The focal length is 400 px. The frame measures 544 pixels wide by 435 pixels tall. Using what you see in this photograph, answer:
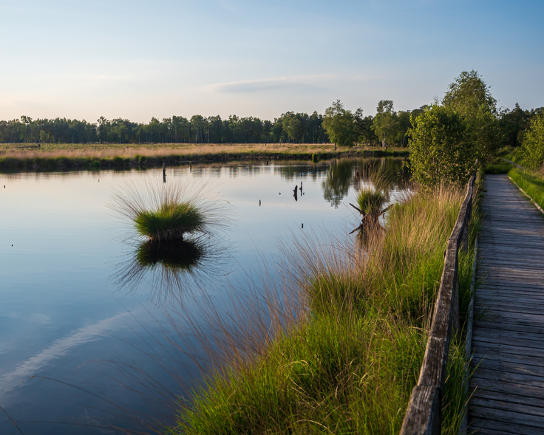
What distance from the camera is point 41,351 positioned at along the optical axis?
5953 mm

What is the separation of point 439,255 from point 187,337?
371cm

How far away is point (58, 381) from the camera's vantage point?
17.1ft

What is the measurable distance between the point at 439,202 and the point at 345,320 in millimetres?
5828

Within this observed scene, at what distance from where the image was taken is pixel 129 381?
5223 mm

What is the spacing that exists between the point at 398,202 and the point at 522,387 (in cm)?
996

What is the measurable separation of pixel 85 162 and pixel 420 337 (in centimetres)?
4127

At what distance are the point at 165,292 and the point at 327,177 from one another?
23571 mm

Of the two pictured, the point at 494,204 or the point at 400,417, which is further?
the point at 494,204

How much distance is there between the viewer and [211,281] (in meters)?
8.66

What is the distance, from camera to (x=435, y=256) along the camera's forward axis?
505cm

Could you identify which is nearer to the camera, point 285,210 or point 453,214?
point 453,214

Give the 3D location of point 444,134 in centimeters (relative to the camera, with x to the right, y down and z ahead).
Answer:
(540, -261, 1245)

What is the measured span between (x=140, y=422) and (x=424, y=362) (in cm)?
353

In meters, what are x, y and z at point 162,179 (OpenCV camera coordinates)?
(-6.89, -2.41, 24.98)

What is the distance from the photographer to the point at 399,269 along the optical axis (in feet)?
16.9

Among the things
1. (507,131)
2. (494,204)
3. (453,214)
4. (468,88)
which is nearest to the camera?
(453,214)

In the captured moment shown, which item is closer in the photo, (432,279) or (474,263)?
(432,279)

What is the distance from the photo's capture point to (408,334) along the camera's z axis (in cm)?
341

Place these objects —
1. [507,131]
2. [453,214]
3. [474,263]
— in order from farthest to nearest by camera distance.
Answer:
[507,131] > [453,214] > [474,263]

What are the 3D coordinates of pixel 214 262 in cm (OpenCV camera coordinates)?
(-145, 114, 1005)

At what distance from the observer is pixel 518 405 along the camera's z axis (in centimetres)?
290

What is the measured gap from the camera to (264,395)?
9.36 feet
